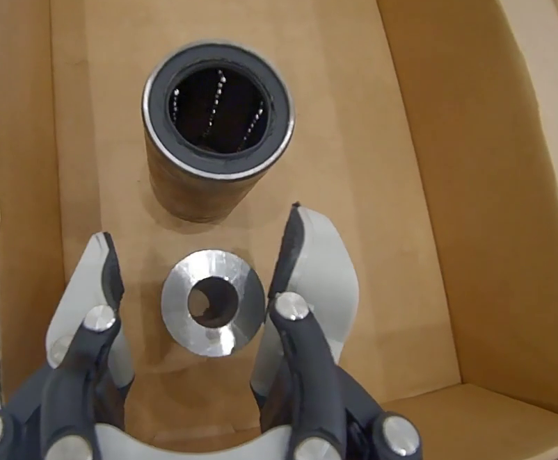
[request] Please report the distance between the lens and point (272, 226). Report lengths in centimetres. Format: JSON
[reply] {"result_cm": 18}
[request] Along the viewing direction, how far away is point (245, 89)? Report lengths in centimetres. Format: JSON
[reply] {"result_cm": 12}
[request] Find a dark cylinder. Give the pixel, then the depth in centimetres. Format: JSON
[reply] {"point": [200, 192], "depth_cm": 11}
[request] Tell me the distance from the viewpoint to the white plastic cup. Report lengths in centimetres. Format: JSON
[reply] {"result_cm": null}
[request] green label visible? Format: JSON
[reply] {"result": false}
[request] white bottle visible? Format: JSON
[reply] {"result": false}
